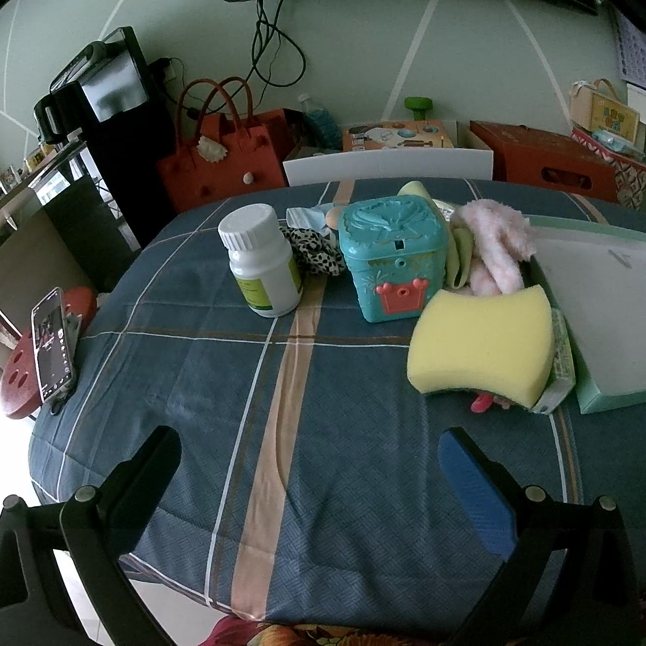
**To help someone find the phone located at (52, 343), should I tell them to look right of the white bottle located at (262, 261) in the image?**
No

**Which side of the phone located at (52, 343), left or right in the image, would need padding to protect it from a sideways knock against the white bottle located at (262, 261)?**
Right

